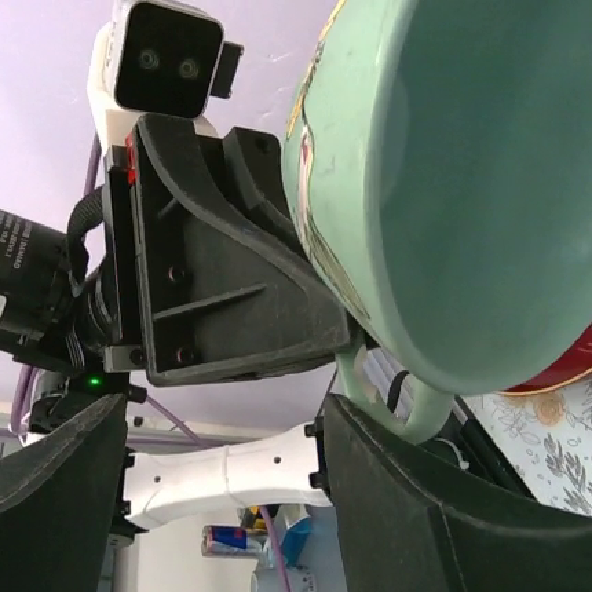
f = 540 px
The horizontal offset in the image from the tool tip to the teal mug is 6.0 centimetres to the right.
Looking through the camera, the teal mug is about 12.6 centimetres away.
